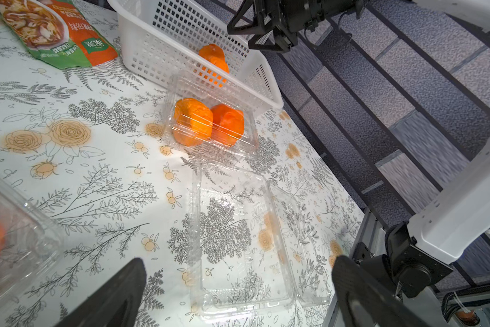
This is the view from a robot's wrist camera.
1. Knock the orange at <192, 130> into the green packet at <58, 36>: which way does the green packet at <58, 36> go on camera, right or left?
left
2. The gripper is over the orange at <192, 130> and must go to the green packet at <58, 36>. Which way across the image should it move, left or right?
left
